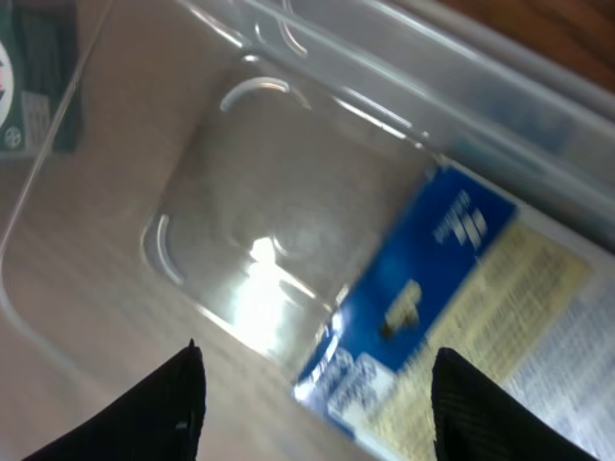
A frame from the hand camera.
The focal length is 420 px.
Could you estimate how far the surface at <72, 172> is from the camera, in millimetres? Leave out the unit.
201
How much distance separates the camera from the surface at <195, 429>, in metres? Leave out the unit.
0.089
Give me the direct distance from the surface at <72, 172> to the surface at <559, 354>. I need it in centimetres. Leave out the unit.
21.5
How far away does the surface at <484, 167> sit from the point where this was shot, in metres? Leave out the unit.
0.155
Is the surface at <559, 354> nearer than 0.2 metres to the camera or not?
yep
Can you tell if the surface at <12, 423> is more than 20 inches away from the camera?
nope
